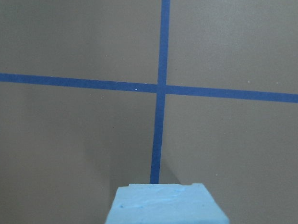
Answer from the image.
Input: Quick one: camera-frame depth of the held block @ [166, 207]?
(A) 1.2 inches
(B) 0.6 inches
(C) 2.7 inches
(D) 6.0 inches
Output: D
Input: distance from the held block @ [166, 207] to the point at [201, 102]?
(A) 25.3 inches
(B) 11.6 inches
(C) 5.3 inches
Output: C
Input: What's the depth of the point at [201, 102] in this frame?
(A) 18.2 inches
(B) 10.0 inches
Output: B
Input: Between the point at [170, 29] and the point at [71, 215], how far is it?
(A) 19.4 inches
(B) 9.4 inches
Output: B
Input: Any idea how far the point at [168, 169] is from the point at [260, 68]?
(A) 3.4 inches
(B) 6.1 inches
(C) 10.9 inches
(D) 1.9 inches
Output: B
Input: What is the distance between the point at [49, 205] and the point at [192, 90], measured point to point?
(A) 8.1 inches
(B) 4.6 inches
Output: A
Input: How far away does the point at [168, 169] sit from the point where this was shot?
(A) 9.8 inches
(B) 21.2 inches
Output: A
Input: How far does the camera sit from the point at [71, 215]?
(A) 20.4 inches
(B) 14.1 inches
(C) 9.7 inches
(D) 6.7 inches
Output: C
